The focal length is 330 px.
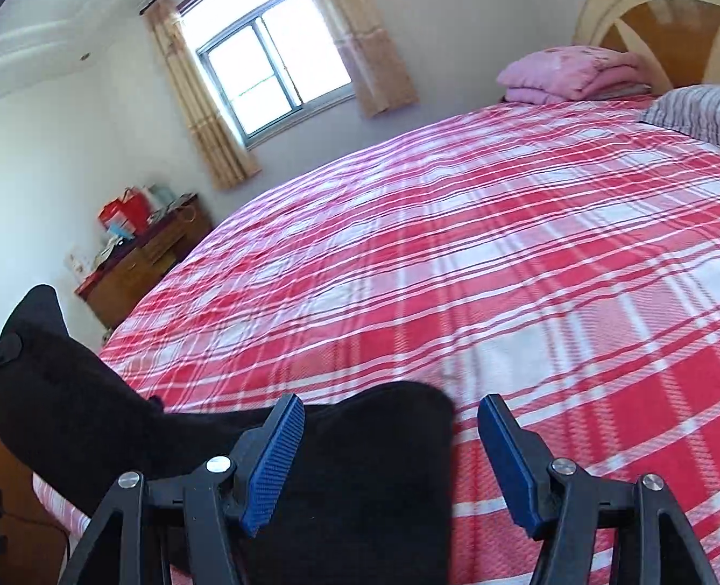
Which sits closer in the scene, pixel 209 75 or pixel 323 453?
pixel 323 453

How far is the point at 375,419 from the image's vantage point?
0.163 meters

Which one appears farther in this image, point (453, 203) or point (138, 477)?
point (453, 203)

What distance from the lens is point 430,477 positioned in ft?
0.434

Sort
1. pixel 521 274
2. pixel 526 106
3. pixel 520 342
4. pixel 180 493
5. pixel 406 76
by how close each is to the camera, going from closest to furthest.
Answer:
pixel 180 493 < pixel 520 342 < pixel 521 274 < pixel 526 106 < pixel 406 76

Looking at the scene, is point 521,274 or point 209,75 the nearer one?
point 521,274

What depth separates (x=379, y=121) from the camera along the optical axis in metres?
2.071

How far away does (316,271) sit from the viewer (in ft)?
1.515

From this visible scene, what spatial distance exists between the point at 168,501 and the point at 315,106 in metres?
2.510

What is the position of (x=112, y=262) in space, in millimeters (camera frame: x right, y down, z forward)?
(-1580, -215, 1669)

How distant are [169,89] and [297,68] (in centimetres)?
112.2

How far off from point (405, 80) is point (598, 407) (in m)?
2.229

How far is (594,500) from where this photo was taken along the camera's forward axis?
5.0 centimetres

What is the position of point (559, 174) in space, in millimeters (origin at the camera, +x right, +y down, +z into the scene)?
(287, -179, 398)

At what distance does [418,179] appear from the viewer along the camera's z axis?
0.626 meters

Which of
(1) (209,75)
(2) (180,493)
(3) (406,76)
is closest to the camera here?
(2) (180,493)

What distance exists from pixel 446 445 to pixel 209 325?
17.53 inches

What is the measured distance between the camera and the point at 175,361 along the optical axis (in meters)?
0.444

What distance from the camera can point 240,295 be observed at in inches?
20.77

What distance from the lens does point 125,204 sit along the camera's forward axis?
2.109 meters

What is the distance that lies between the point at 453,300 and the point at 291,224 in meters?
0.563

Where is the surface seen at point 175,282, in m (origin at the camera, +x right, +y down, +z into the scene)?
(-0.518, -0.033, 0.824)

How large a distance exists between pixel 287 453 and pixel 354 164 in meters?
1.130
